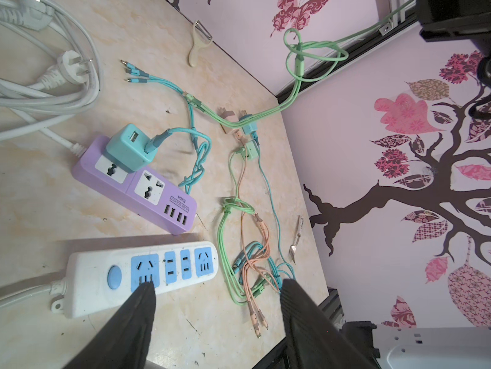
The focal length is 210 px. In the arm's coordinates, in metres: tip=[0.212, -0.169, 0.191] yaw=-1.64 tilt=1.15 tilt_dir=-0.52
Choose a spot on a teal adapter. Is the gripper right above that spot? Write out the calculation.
Teal adapter: at (126, 152)
Spot straight below the gripper: (97, 297)
Offset right in the image ≈ -0.016 m (measured in the arm's xy plane; from this camera angle, the point appears right of the landing spot)
Offset up in the image ≈ 0.124 m
Image right, in the arm's axes = (cos(yaw), sin(yaw)) = (cos(-1.64), sin(-1.64)) = (-0.069, -0.998)
Image up, in the arm's axes = (-sin(yaw), cos(yaw)) = (0.998, -0.069)
Move = offset right * image right + offset up * image up = -0.016 * (-0.069, -0.998) + 0.124 * (0.998, -0.069) = (0.125, 0.007) m
New position = tip + move = (0.212, -0.169) + (0.125, 0.007) = (0.337, -0.162) m
Length of the move = sqrt(0.125^2 + 0.007^2) = 0.125 m
Lined up (within 0.02 m)? 0.125 >= 0.02, so no
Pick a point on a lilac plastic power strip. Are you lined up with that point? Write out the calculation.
Lilac plastic power strip: at (141, 190)
Spot straight below the gripper: (97, 297)
Offset right in the image ≈ 0.023 m
Offset up in the image ≈ 0.109 m
Image right, in the arm's axes = (cos(yaw), sin(yaw)) = (cos(-1.64), sin(-1.64)) = (-0.069, -0.998)
Image up, in the arm's axes = (-sin(yaw), cos(yaw)) = (0.998, -0.069)
Move = offset right * image right + offset up * image up = 0.023 * (-0.069, -0.998) + 0.109 * (0.998, -0.069) = (0.107, -0.030) m
New position = tip + move = (0.212, -0.169) + (0.107, -0.030) = (0.319, -0.199) m
Length of the move = sqrt(0.107^2 + (-0.030)^2) = 0.111 m
Lined up (within 0.02 m)? 0.111 >= 0.02, so no
